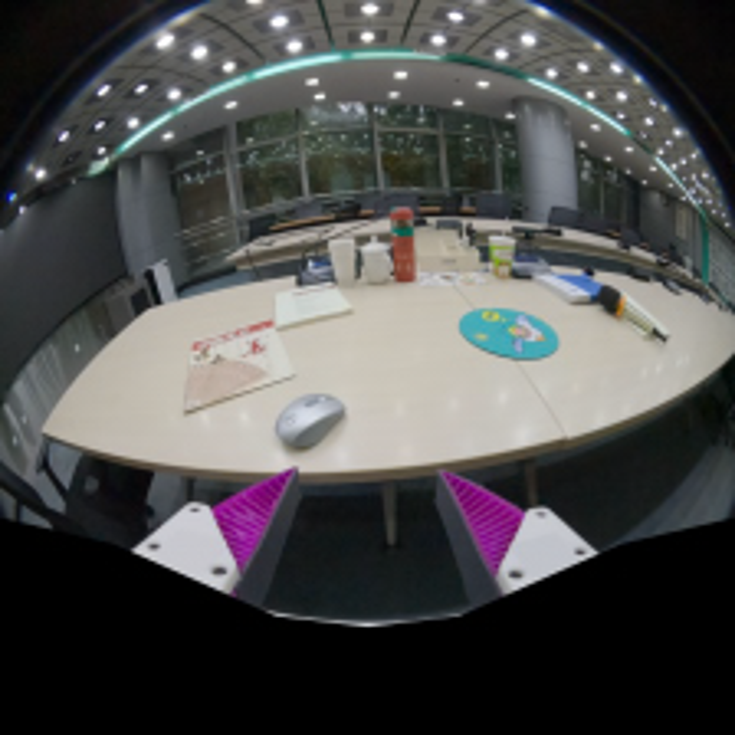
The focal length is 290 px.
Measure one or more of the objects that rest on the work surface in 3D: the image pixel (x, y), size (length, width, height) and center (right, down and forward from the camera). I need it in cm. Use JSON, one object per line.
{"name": "silver computer mouse", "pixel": [306, 421], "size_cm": [8.8, 5.1, 3.4], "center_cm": [-7.4, 7.0, 36.1]}

